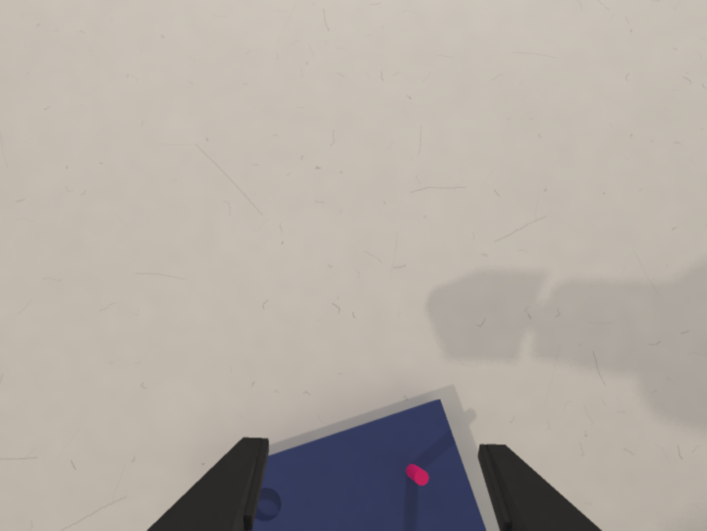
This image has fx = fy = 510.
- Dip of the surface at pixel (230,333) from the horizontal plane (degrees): 0
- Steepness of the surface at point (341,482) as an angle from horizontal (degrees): 0
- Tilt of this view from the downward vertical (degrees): 17
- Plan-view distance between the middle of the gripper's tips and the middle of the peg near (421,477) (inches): 1
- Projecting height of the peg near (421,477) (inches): 1
